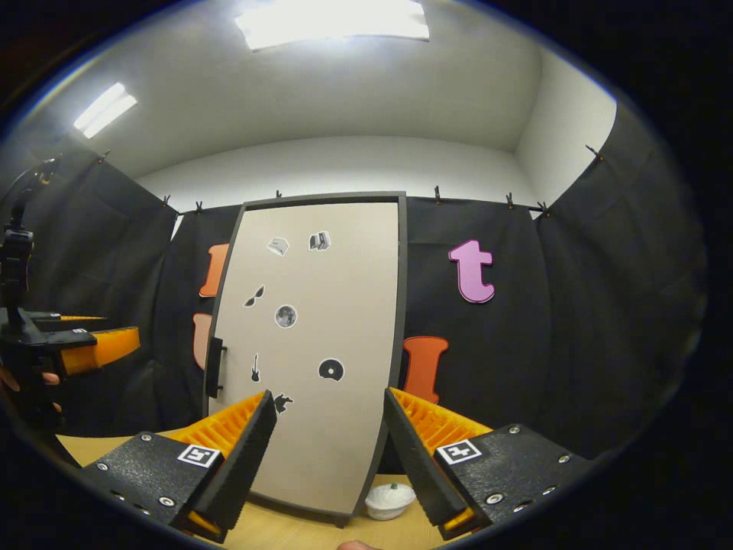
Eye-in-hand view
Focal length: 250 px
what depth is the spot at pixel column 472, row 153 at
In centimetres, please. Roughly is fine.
about 195 centimetres
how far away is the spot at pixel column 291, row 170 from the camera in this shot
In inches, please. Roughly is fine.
about 69 inches
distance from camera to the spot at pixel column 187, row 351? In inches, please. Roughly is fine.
about 30 inches
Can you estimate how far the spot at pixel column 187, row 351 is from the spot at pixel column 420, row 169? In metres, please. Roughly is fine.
about 2.11 metres
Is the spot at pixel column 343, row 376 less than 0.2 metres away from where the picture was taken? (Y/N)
N
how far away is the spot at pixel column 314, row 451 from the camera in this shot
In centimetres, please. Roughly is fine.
about 35 centimetres
